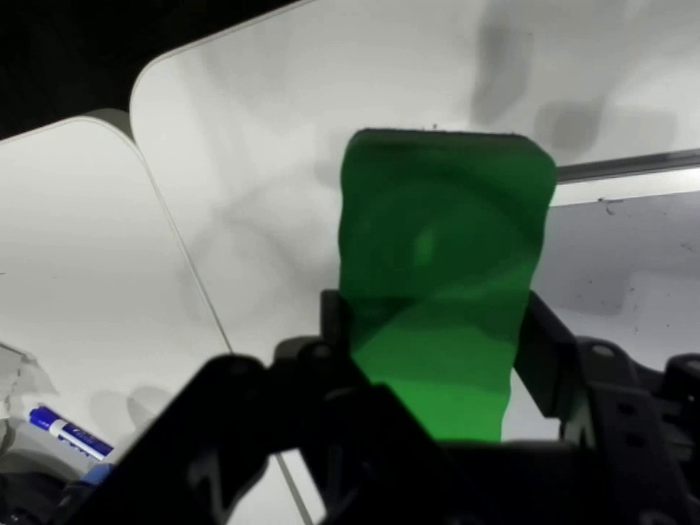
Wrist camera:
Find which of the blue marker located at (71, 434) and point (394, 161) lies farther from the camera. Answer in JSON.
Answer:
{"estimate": "blue marker located at (71, 434)"}
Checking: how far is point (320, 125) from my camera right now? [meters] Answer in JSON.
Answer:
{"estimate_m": 0.309}
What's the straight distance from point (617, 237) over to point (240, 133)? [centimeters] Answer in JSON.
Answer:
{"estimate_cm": 22.2}
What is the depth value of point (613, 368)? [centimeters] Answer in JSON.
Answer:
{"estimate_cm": 12.0}
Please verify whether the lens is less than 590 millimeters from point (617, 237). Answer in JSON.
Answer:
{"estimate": true}
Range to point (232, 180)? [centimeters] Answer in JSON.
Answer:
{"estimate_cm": 34.6}
